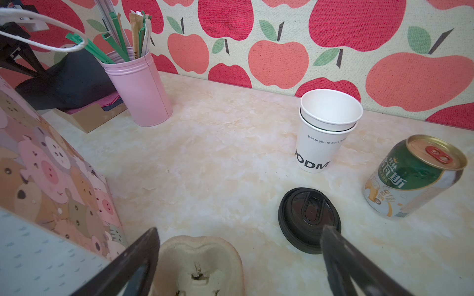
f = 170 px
Prompt: By how much should the gripper move forward to bring its tips level with the green can? Tell me briefly.
Response: 9.7 cm forward.

Prompt: What's the distance to the black lid from the camera position? Answer in a sentence.
Response: It's about 24.8 cm away.

Prompt: Relative to my gripper, is the green can on the left or the right? Tell me briefly.
Response: My answer: right.

Prompt: How far to the left or right of where the gripper is pointing is the black lid? Tell me briefly.
Response: Roughly 10.3 cm right for the black lid.

